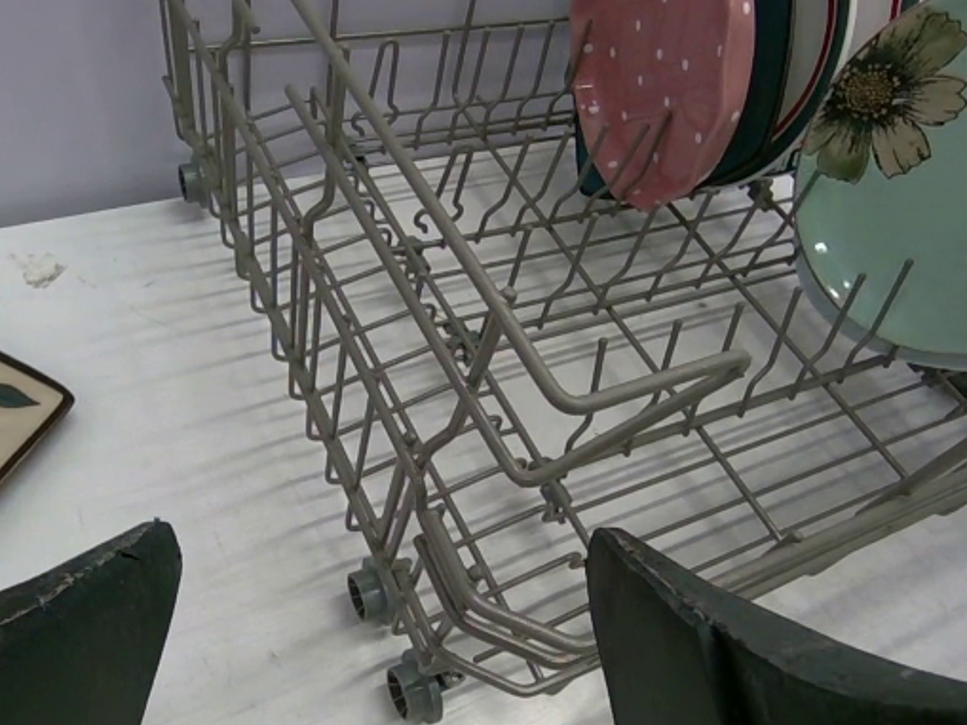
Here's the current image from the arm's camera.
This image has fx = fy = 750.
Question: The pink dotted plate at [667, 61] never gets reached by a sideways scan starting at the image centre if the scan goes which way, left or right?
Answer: Left

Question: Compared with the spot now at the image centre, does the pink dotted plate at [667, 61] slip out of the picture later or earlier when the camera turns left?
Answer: Earlier

